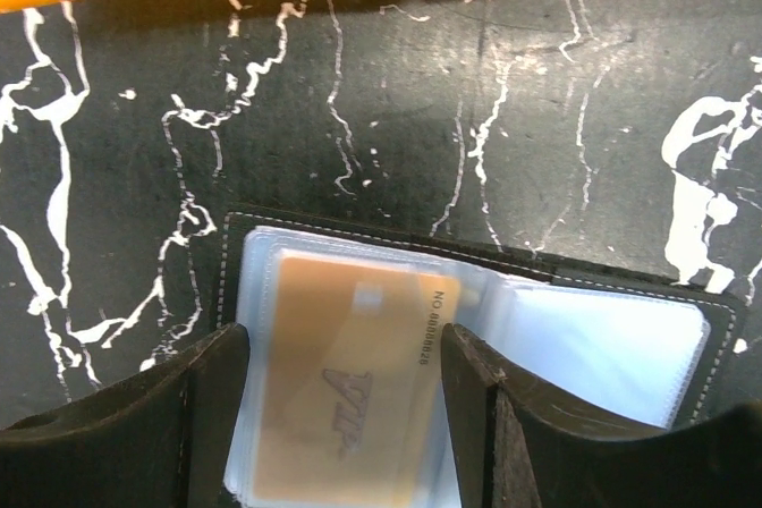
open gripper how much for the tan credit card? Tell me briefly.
The tan credit card measures 5.3 cm across.
